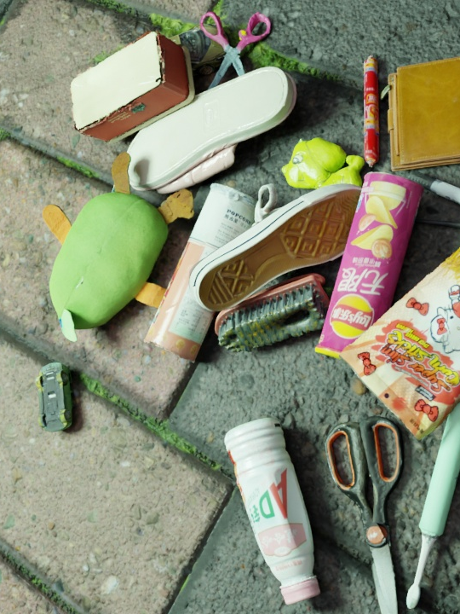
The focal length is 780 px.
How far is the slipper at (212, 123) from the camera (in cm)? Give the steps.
Edge pixels: (129, 183), (294, 80)
Actual size parallel to the image plane ≈ 25.5 cm
Size in pixels = √((294 - 129)² + (183 - 80)²) = 195 px
Distance = focal length × actual size / size in pixels = 780 × 25.5 / 195 = 102.0 cm
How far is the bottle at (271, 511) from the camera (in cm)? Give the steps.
Edge pixels: (248, 421), (303, 599)
Actual size parallel to the image plane ≈ 20.7 cm
Size in pixels = √((303 - 248)² + (599 - 421)²) = 186 px
Distance = focal length × actual size / size in pixels = 780 × 20.7 / 186 = 86.8 cm
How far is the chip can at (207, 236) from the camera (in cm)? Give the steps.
Edge pixels: (238, 191), (168, 352)
Actual size parallel to the image plane ≈ 21.8 cm
Size in pixels = √((238 - 168)² + (352 - 191)²) = 176 px
Distance = focal length × actual size / size in pixels = 780 × 21.8 / 176 = 96.6 cm
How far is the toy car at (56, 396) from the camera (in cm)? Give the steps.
Edge pixels: (51, 362), (58, 431)
Actual size parallel to the image plane ≈ 9.2 cm
Size in pixels = √((58 - 51)² + (431 - 362)²) = 69 px
Distance = focal length × actual size / size in pixels = 780 × 9.2 / 69 = 104.0 cm
